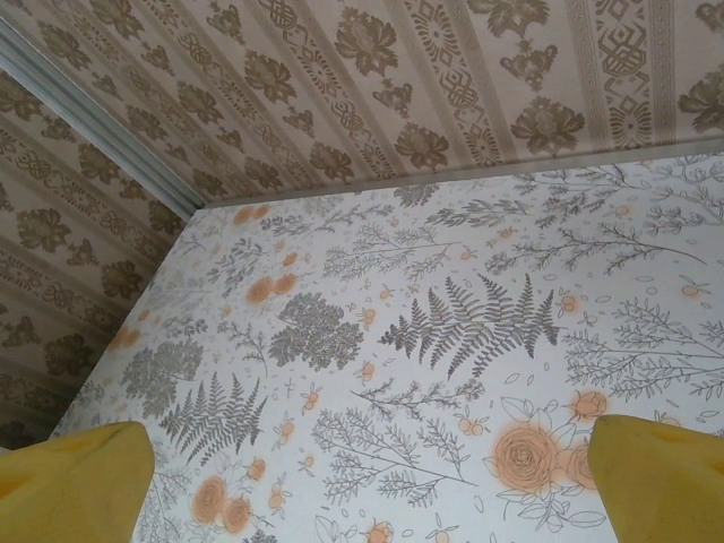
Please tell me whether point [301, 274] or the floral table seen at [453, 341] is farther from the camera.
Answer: point [301, 274]
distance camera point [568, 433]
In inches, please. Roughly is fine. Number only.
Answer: 12
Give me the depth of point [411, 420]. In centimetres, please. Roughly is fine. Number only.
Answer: 35
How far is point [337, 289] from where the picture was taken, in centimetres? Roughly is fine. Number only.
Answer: 48
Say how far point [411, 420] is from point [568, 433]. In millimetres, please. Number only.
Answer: 117
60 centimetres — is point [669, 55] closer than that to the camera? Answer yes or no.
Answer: yes
